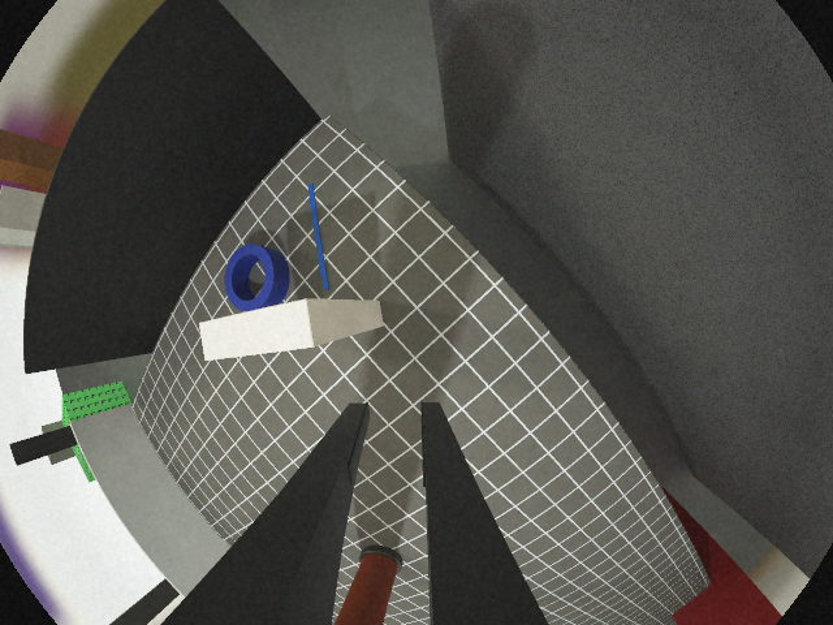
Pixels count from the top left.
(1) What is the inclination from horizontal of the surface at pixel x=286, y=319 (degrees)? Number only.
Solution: 0
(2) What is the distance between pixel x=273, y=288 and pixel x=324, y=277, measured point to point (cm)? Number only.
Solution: 8.4
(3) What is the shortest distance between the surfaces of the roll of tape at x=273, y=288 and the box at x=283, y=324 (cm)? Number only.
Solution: 4.6
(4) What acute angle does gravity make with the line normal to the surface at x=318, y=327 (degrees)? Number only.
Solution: 90
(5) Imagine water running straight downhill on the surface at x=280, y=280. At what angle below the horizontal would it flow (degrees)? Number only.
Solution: 90
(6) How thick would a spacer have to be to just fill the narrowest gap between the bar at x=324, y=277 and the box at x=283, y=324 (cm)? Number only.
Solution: 3.2
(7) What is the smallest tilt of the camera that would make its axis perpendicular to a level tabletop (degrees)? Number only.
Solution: 8
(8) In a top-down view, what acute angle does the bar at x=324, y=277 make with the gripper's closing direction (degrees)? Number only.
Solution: 79
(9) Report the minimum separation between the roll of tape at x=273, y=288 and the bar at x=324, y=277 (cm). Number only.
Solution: 5.9
